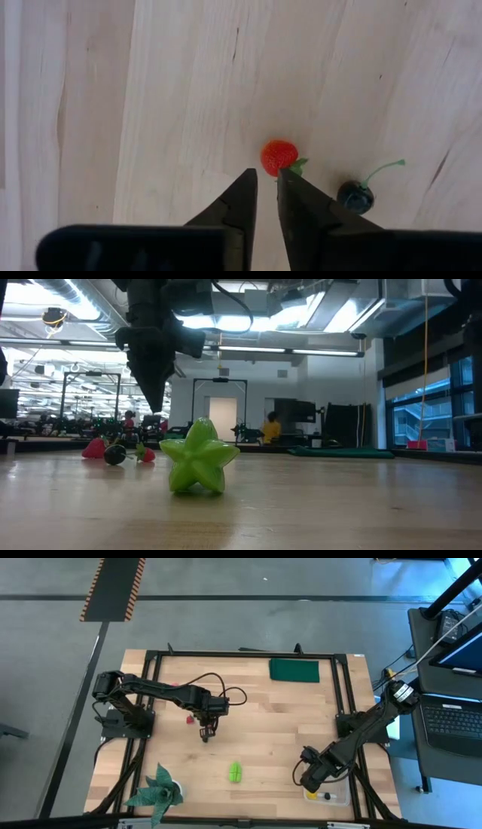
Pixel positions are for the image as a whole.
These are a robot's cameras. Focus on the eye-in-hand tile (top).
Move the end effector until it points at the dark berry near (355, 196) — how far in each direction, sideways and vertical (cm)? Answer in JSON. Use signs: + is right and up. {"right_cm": 6.6, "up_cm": -3.8}
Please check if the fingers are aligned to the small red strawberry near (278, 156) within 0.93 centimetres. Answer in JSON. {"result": false}
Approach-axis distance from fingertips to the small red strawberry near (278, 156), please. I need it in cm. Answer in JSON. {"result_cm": 5.8}
